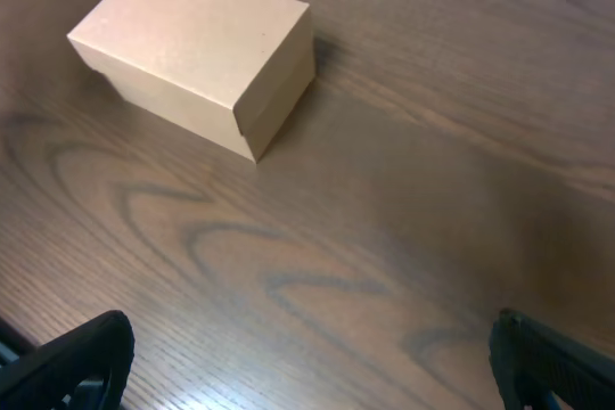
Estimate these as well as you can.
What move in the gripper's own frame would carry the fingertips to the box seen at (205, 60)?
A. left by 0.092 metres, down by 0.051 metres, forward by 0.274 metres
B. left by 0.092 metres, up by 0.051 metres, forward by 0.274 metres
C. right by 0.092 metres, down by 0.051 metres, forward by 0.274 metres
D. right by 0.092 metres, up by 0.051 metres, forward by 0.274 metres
B.
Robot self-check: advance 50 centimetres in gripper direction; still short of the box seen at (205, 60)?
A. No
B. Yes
A.
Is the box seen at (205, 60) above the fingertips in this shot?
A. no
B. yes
B.
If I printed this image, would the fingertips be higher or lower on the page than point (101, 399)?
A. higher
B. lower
A.
